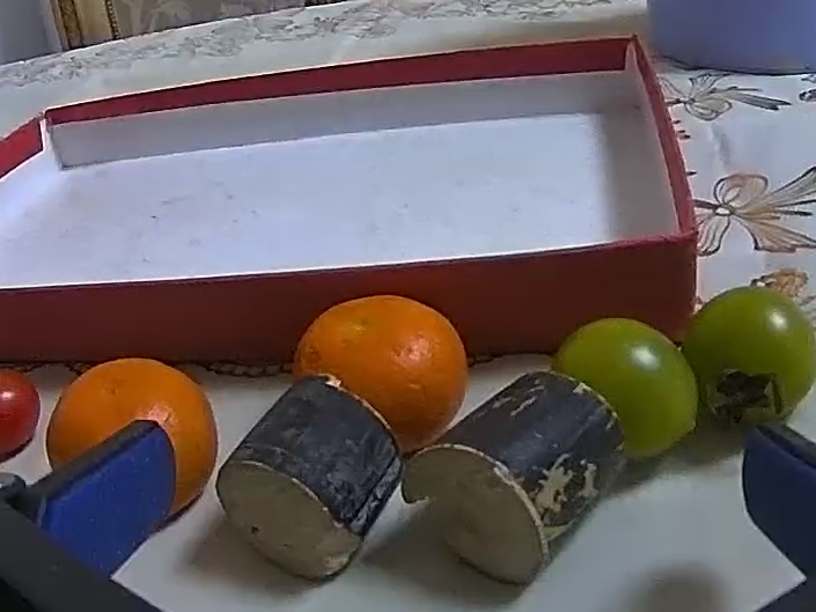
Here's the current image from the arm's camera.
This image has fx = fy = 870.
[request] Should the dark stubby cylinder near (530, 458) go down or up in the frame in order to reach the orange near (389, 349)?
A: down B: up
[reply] B: up
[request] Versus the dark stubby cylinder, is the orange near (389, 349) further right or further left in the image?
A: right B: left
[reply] B: left
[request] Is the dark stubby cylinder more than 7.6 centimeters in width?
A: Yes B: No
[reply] B: No
